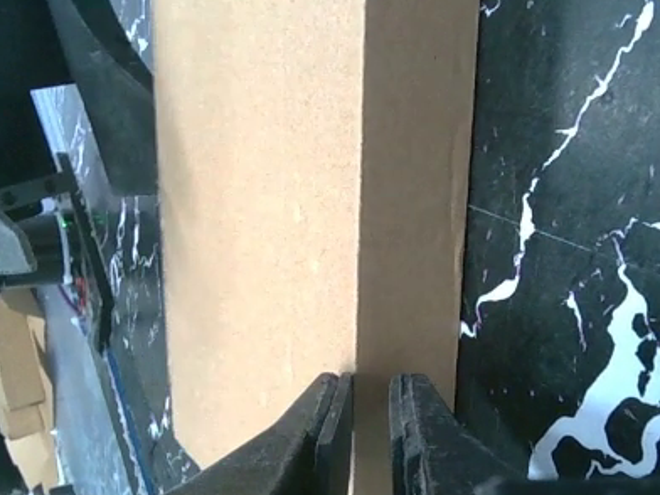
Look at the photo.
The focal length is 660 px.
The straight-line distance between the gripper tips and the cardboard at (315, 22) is 7.9 centimeters.
